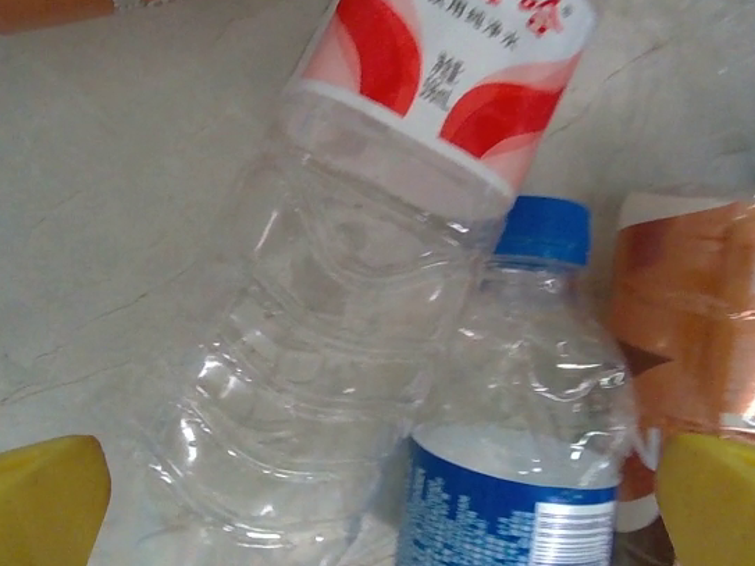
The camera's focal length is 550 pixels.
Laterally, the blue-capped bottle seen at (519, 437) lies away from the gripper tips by 3.3 centimetres right.
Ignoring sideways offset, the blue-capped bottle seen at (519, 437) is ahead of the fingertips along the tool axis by 3.0 centimetres.
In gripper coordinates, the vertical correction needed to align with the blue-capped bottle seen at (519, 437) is 2.3 centimetres down.
